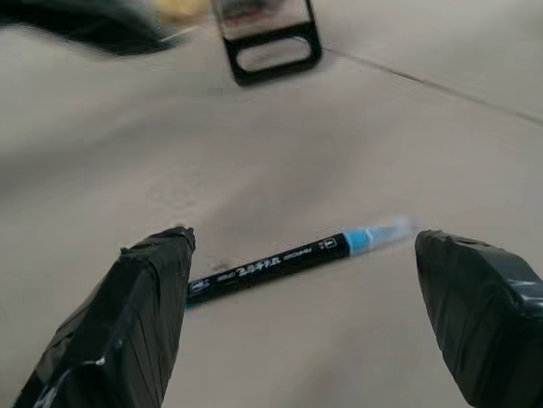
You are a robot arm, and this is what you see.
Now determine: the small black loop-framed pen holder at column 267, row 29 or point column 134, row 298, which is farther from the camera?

the small black loop-framed pen holder at column 267, row 29

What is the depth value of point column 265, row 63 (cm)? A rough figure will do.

~31 cm

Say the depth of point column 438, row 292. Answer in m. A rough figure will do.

~0.09 m

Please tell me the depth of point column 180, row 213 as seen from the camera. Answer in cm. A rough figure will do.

~21 cm

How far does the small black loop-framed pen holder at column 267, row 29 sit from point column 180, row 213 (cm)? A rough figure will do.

~17 cm

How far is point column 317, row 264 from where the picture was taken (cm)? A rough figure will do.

~18 cm

